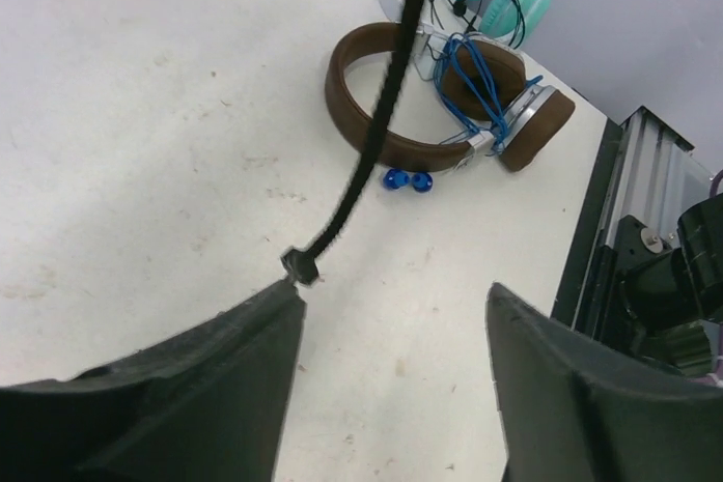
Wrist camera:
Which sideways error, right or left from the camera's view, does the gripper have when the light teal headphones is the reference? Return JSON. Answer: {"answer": "left"}
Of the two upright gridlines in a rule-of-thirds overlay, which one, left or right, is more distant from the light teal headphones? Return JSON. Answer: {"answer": "left"}
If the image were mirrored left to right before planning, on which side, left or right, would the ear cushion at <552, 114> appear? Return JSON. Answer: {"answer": "left"}
